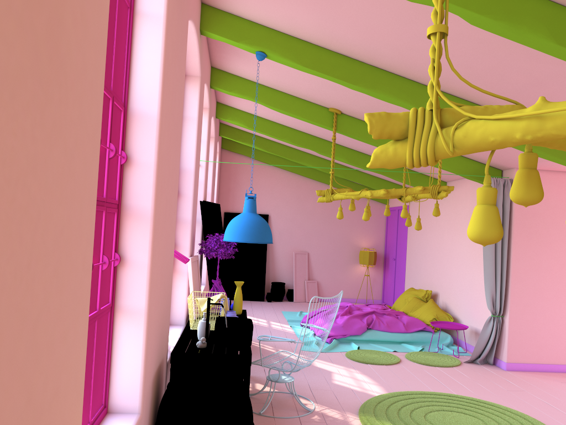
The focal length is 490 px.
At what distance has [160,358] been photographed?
11.6 ft

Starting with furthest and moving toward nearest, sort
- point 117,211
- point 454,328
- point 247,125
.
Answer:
point 247,125
point 454,328
point 117,211

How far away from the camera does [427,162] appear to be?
158 centimetres

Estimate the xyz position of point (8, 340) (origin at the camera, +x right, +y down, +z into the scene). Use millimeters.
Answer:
(-610, 271, 1087)

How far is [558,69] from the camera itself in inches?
160

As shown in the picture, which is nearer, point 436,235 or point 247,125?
point 247,125

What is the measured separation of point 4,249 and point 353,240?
12.2m

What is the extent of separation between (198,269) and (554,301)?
519 centimetres

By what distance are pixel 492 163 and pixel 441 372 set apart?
3.13 m

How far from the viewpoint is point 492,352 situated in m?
7.29

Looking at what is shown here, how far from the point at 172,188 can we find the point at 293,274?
9413 millimetres

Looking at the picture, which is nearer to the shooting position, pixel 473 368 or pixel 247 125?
pixel 473 368

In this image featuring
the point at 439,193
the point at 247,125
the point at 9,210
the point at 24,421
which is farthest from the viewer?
the point at 247,125

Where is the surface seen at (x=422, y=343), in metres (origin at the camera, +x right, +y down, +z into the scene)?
(2.40, 2.15, 8.44)

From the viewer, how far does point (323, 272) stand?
12.9m

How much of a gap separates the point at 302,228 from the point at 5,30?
39.3 feet

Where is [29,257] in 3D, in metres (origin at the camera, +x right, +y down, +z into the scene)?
(-0.61, 0.09, 1.17)

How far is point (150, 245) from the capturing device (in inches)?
116

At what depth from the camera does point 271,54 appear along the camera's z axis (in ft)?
16.8

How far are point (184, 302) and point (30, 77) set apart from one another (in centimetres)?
459

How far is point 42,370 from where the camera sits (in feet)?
4.28

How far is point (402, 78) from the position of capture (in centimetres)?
524
